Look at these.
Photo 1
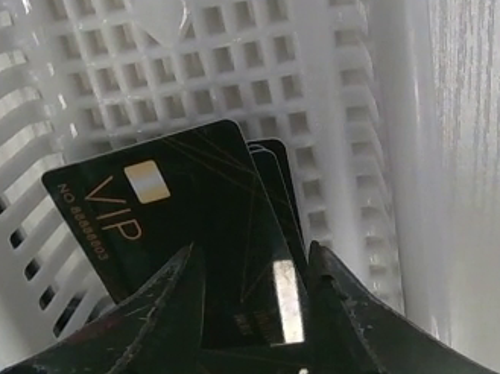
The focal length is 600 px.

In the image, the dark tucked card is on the left.
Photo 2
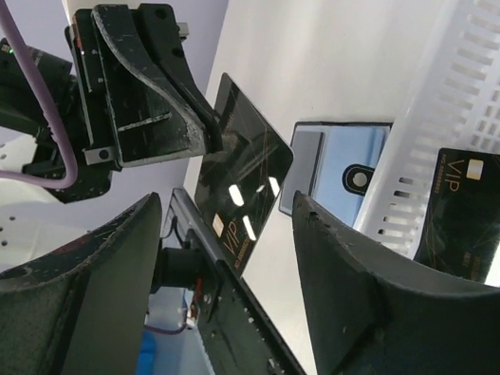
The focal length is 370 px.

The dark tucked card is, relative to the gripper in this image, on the right.
